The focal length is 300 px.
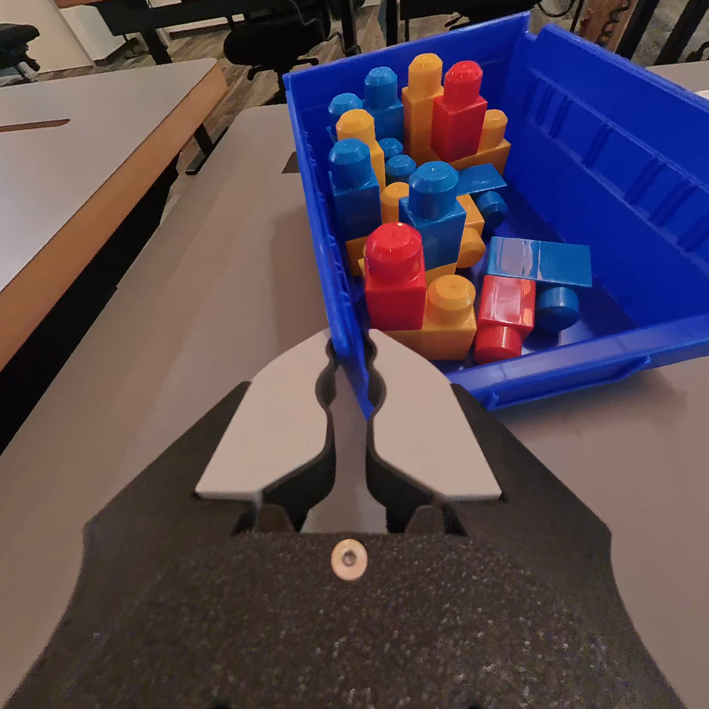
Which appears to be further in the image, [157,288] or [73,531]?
[157,288]

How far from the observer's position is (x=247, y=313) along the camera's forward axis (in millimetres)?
262

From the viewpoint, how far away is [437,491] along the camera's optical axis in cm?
6.4

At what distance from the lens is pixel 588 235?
0.224 metres

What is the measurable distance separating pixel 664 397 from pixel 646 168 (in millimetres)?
139

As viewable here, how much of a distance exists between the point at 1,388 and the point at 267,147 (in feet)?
1.283

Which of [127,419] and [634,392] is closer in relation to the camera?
[634,392]

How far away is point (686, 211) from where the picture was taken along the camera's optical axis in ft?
0.542

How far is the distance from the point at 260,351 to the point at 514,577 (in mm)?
220

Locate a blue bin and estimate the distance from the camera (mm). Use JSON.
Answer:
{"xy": [599, 146], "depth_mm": 204}

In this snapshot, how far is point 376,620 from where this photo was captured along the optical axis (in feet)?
0.139

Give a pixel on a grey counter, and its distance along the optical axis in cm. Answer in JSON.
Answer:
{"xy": [199, 307], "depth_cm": 27.3}

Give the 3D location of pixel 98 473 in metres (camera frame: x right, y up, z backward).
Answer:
(-0.176, -0.082, -0.205)

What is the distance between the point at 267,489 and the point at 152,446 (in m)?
0.196

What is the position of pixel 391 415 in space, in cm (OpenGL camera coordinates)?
(1.0, -1.7, -8.3)

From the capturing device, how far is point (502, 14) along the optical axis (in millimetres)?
1259

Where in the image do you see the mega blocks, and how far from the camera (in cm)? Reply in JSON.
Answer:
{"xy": [414, 214], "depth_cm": 17.6}

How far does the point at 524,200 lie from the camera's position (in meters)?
0.281

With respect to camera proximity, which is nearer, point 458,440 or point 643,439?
point 458,440

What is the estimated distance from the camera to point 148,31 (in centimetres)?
149.5
